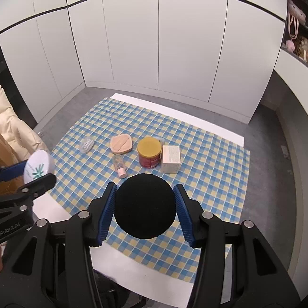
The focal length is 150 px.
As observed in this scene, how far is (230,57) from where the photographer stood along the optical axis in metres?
0.77

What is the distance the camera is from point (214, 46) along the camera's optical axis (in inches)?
29.49

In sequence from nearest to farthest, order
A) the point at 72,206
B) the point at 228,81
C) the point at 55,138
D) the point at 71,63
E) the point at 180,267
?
the point at 180,267 → the point at 72,206 → the point at 228,81 → the point at 55,138 → the point at 71,63

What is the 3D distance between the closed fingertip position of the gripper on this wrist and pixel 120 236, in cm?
21.7

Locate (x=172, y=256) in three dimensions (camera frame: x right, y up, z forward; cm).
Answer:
(4.2, -21.8, 25.3)

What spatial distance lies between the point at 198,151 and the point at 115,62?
1.19 m

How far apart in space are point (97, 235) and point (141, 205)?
5.1 cm

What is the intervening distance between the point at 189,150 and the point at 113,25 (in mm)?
1182

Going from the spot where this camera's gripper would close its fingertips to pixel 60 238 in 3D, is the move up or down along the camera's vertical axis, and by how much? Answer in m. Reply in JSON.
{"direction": "down", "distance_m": 0.017}

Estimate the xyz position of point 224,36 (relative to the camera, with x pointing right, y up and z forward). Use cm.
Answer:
(49.9, 78.5, 65.4)

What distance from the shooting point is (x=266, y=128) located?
115.0 cm

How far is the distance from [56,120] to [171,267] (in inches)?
56.85

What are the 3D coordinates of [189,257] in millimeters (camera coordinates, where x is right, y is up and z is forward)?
(80, -224, 250)

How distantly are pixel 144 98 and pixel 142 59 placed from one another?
14.96 inches

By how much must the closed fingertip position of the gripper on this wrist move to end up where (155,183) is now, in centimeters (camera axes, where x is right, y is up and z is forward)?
(0.9, 0.8, -1.3)

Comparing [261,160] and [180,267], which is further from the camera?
[261,160]

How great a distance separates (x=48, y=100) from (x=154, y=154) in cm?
131.9

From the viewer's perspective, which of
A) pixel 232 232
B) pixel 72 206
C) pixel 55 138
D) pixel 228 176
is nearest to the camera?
pixel 232 232

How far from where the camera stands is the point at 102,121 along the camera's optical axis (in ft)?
1.54

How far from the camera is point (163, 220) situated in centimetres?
10.9

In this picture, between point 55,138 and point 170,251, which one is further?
point 55,138

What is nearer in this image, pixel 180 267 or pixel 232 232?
pixel 232 232

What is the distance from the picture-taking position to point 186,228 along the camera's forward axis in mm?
81

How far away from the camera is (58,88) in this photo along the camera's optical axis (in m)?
1.09

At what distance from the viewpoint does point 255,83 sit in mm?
829

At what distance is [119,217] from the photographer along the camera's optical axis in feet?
0.35

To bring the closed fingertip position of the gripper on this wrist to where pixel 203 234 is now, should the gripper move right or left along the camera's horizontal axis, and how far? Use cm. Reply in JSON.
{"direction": "right", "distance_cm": 3.6}
